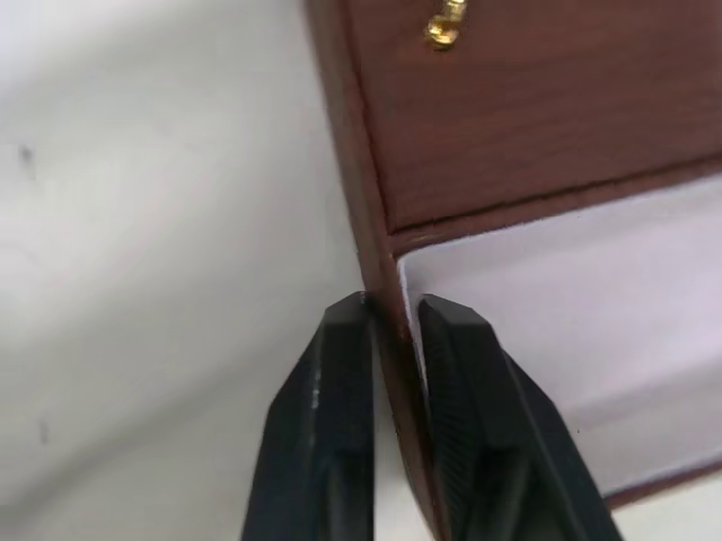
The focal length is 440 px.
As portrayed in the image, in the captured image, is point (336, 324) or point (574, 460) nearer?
point (574, 460)

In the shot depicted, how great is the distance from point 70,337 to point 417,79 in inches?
3.50

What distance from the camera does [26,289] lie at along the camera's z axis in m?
0.088

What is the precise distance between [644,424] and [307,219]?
9.4 cm

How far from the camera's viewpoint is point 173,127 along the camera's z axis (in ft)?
0.307

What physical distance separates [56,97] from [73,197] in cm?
2.0

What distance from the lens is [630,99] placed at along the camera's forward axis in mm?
92

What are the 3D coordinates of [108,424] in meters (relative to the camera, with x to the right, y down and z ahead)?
(-0.053, 0.033, 0.092)

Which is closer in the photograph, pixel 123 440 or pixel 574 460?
pixel 574 460

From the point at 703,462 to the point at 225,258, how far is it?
123mm

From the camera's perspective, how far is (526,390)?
6.9 cm

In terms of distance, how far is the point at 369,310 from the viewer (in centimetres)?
9.1

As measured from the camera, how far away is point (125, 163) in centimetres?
9.2

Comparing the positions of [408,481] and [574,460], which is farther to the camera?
[408,481]

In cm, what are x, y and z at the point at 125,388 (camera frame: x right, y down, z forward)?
(-4.9, 2.5, 9.2)

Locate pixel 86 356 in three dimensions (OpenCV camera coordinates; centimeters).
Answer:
(-5.7, 1.8, 9.0)

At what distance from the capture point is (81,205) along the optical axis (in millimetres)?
90

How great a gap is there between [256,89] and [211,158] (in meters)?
0.018

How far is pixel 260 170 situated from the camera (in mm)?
96

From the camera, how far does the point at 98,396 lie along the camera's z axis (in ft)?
0.298

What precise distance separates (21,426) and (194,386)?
3.4cm
